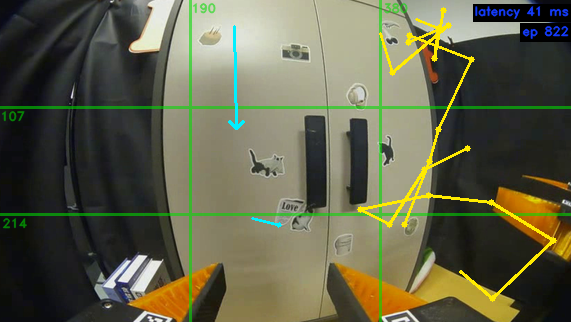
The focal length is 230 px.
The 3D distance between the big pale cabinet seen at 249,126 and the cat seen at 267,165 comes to 7.0 cm.
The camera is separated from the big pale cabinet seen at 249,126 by 31.7 cm.
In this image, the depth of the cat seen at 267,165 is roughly 32.7 cm.
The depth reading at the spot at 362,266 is 38.2 cm.
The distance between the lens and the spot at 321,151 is 31.1 cm.
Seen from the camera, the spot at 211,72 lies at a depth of 29.9 cm.
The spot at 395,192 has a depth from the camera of 38.1 cm.
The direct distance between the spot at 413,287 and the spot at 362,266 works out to 35.5 cm.
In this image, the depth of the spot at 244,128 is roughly 31.6 cm.
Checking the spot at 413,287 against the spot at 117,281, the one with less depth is the spot at 117,281.
